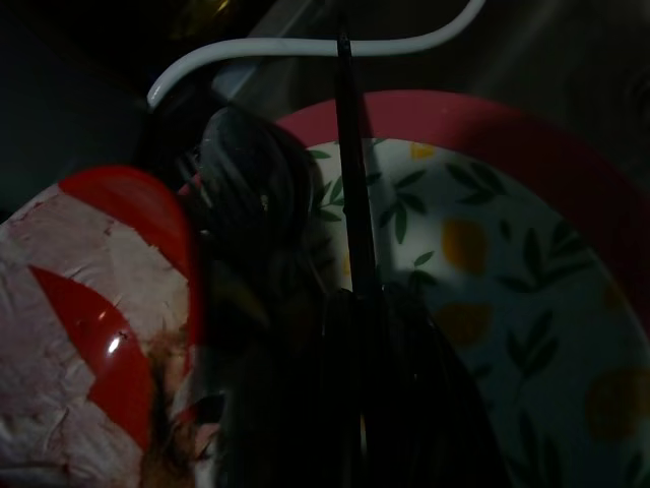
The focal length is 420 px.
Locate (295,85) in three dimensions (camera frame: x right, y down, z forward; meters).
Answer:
(-0.023, -0.105, 0.285)

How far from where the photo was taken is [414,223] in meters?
0.136

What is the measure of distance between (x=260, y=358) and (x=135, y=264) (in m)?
0.075

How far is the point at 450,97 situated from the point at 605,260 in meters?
0.066

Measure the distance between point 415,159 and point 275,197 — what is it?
0.052 metres

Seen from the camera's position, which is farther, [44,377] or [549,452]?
[44,377]

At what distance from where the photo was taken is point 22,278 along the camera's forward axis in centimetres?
14.9

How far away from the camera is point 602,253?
0.104 meters

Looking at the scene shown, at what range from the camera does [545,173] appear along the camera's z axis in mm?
115

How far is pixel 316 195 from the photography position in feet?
0.525

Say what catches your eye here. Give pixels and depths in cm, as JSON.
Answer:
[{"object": "spoon", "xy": [249, 189], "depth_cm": 15.1}]

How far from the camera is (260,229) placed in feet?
0.482

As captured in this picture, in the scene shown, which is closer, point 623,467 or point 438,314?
point 623,467

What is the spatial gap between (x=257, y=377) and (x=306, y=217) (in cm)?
8.5

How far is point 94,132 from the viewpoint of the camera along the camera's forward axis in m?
0.240

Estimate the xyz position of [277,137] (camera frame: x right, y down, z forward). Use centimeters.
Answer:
(-2.0, -4.0, 16.5)

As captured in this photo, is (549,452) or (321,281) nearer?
(549,452)

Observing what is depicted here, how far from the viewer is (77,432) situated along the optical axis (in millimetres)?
161
